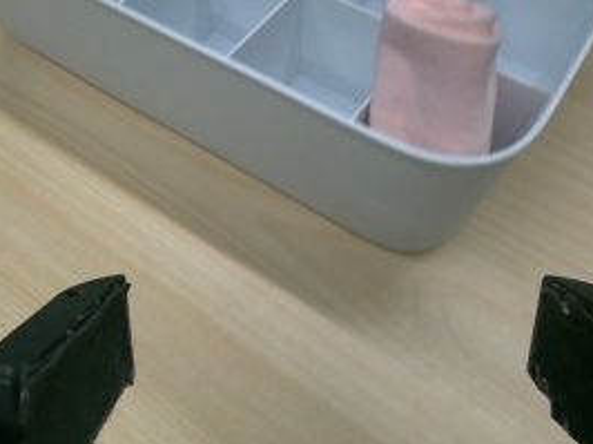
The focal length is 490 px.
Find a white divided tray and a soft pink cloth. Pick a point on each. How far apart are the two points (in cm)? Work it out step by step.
White divided tray: pixel (248, 72), depth ≈ 17.0 cm
Soft pink cloth: pixel (435, 72), depth ≈ 18.3 cm
Difference across the image ≈ 7.0 cm
Depth difference = 18.3 − 17.0 = 1.3 cm
Distance = √(difference across the image² + depth difference²) = √(7.0² + 1.3²) = 7.1 cm
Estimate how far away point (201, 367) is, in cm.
20.5
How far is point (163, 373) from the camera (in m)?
0.203
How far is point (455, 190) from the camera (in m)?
0.174
